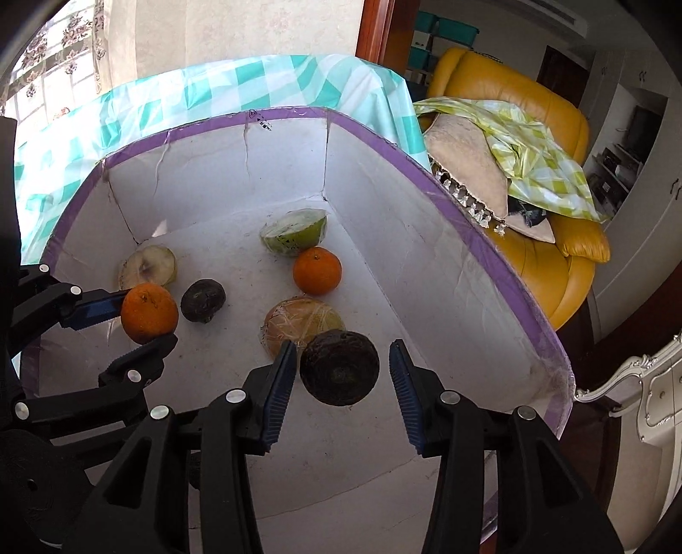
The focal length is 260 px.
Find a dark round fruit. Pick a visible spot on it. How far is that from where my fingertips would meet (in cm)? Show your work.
Where the fingertips would meet: at (344, 355), depth ≈ 12.9 cm
Dark round fruit: at (339, 362), depth ≈ 10.5 cm
Ahead = object depth - fingertip depth = 10.5 - 12.9 = -2.4 cm
Right of the fingertips ≈ -0.2 cm
Down from the fingertips ≈ -0.4 cm
Straight-line distance = √(ahead² + right² + down²) = √((-2.4)² + (-0.2)² + (-0.4)²) = 2.4 cm
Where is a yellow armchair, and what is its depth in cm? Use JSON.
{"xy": [557, 274], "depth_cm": 61.6}
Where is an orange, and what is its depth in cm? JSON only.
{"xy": [150, 308], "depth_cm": 11.5}
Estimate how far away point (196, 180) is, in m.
0.23
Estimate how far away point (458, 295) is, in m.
0.15
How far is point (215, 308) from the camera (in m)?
0.18
